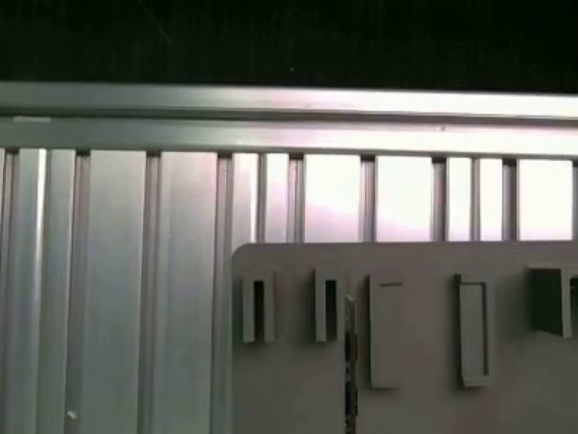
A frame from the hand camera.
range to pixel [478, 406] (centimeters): 30
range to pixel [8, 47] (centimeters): 117
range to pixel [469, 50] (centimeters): 113
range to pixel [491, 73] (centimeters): 112
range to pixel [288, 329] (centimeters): 31
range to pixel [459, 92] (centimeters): 32
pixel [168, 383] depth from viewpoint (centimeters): 31
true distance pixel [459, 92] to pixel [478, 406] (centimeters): 17
